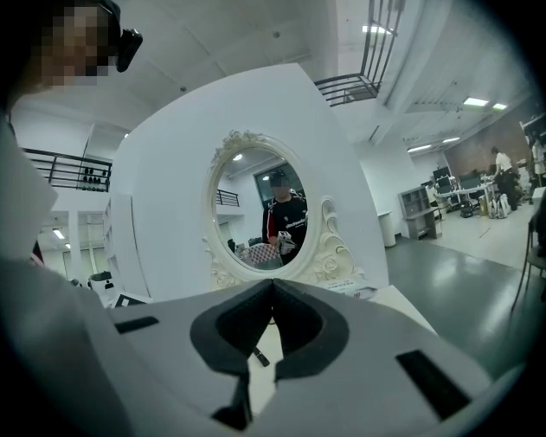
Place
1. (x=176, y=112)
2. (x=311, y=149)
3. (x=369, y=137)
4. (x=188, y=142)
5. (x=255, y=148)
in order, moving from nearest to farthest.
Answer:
(x=311, y=149), (x=255, y=148), (x=188, y=142), (x=176, y=112), (x=369, y=137)

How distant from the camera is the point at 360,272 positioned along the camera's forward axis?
0.407 meters

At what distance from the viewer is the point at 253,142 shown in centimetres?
51.5

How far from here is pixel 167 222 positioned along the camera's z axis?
0.729m

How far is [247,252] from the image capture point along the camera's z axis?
59.0cm

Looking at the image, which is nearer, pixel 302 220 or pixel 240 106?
pixel 302 220

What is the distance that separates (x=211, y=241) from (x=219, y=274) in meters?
0.167

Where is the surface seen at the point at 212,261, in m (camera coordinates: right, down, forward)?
(-0.302, 0.217, 0.603)

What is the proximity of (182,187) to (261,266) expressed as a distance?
0.640m

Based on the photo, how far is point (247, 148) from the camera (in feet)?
1.803

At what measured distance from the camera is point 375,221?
42.6 cm

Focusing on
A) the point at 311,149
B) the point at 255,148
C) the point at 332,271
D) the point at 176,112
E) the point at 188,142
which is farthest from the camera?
the point at 176,112

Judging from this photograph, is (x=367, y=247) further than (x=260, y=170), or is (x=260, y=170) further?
(x=260, y=170)

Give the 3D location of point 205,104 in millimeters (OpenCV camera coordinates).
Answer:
(-449, -755, 638)

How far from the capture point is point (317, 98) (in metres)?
0.469

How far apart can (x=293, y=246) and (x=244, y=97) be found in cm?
82.3

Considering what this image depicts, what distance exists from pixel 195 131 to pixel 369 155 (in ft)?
11.909

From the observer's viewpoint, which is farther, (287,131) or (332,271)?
(287,131)

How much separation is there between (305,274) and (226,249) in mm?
381

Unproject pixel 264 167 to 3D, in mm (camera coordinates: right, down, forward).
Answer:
(-38, -222, 543)

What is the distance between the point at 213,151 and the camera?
59.7cm

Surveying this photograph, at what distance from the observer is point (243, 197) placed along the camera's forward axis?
598 mm
